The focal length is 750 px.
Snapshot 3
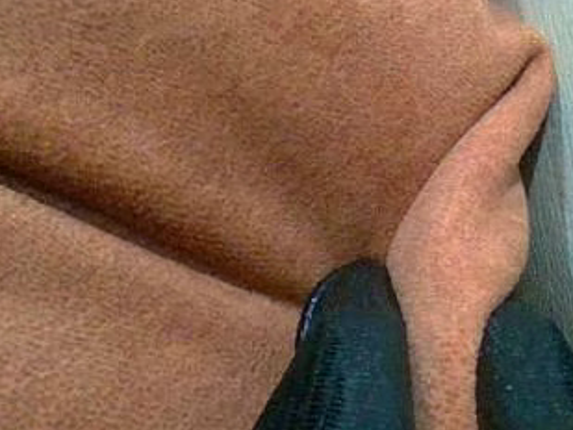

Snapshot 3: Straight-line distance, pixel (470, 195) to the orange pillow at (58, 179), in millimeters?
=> 49
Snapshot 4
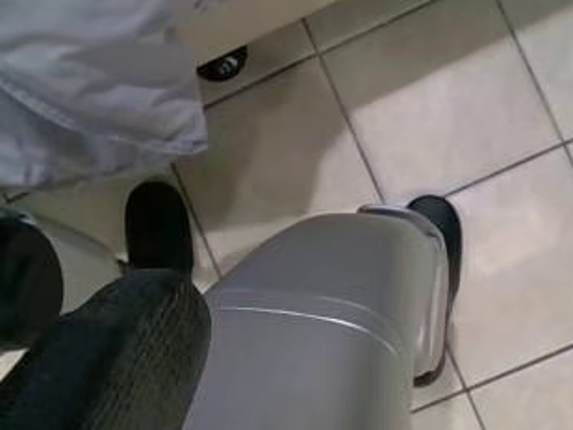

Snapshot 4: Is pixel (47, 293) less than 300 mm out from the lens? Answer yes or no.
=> No.
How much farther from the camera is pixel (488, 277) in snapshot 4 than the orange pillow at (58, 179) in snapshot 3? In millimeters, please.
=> 593
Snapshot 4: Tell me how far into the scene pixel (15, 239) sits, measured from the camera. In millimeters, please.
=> 426
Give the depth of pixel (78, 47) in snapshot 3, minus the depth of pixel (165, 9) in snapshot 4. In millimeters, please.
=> -297
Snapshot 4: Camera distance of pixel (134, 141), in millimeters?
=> 407
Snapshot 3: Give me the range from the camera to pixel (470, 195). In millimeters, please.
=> 94
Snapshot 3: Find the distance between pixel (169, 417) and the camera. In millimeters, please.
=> 84
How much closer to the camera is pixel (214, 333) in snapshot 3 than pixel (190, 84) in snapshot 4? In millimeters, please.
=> 318
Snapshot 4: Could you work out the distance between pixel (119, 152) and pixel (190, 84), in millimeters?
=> 74
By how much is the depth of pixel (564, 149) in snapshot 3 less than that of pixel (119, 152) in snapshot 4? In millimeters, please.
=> 327
